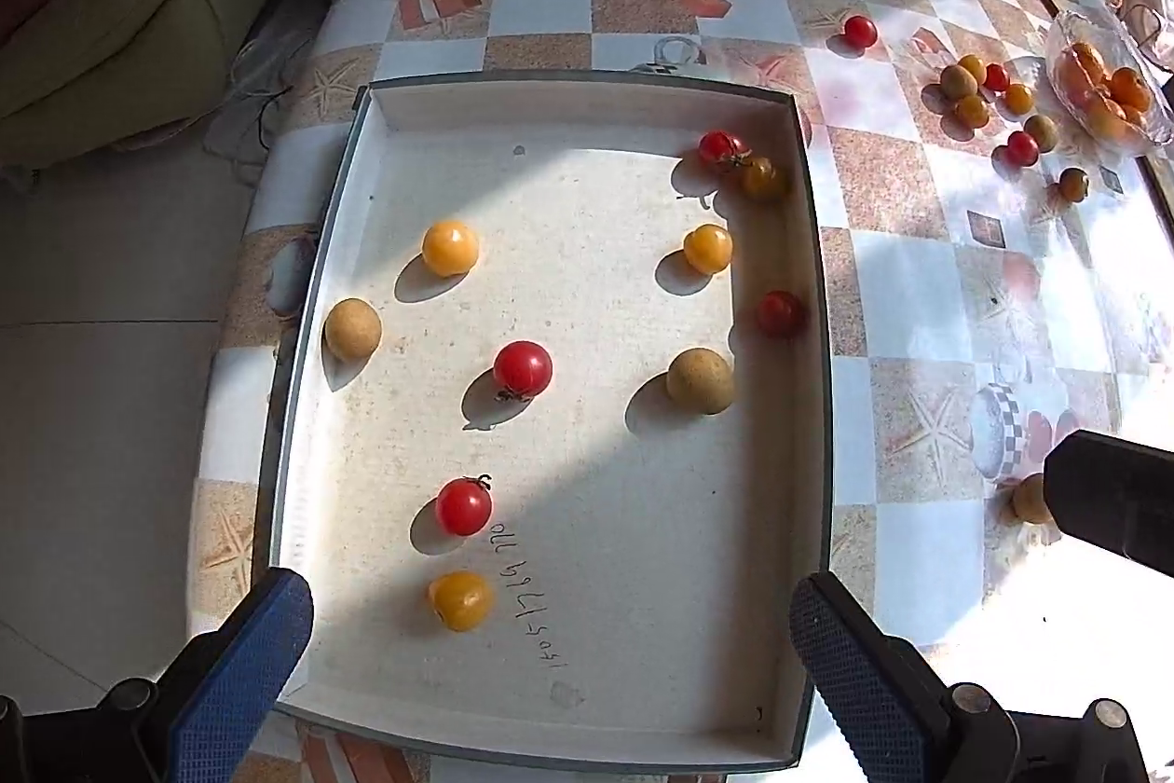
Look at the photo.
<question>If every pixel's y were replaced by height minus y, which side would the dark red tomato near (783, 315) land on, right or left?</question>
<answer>Right.</answer>
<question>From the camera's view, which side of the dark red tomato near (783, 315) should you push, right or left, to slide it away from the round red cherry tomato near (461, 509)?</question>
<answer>Left.</answer>
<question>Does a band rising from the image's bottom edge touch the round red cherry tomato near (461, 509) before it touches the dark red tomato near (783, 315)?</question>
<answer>Yes.</answer>
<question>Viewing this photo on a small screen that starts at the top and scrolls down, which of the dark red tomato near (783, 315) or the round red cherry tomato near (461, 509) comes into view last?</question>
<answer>The round red cherry tomato.</answer>
